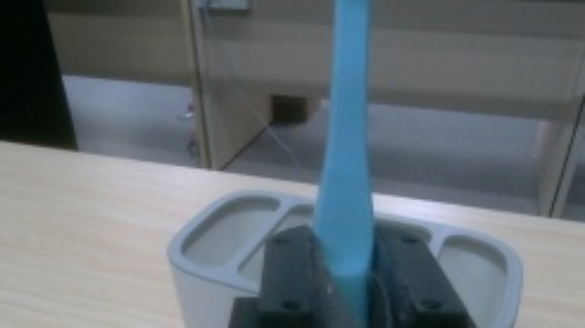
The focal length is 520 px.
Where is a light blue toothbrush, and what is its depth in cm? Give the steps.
Pixel: (346, 224)
Edges: (316, 234), (371, 236)
Span in pixels = √((371 − 316)² + (236 − 234)²) = 55 px
Actual span ≈ 1.0 cm
Distance from the camera = focal length × actual span ÷ span in pixels = 520 × 1.0 ÷ 55 = 9.5 cm
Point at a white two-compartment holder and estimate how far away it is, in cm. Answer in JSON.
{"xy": [215, 248], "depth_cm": 26.0}
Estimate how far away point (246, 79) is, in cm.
166.8
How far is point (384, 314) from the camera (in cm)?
8.8
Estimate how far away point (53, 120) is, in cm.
145.6
